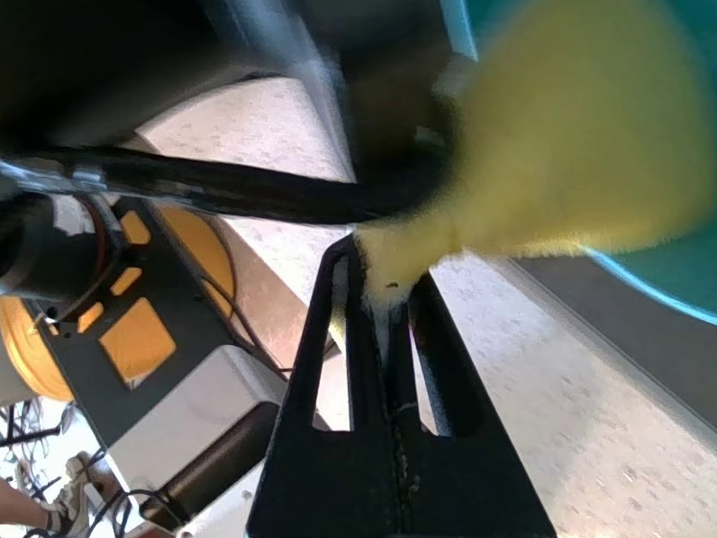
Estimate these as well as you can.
[INFO] the spot at pixel (538, 434) depth (from camera): 30 cm.
[INFO] farther one between the spot at pixel (528, 326) and the spot at pixel (17, 281): The spot at pixel (17, 281).
[INFO] depth gap the spot at pixel (527, 439) vs the spot at pixel (403, 266): 19 cm.
[INFO] estimated depth of the spot at pixel (536, 321): 29 cm.
[INFO] depth reading for the spot at pixel (31, 412): 175 cm.
